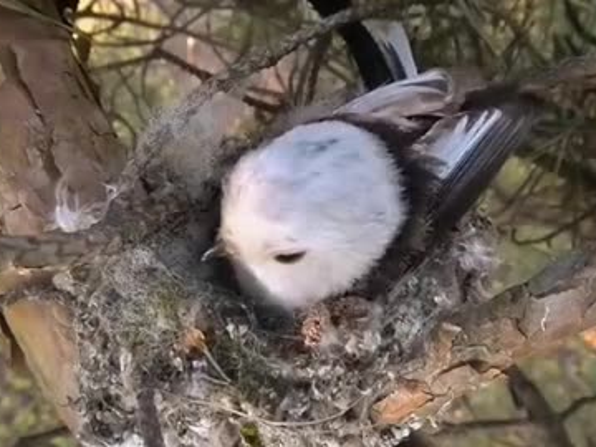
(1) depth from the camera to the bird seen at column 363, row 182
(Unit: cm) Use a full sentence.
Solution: The camera sees the bird seen at column 363, row 182 at a depth of 40.2 centimetres.
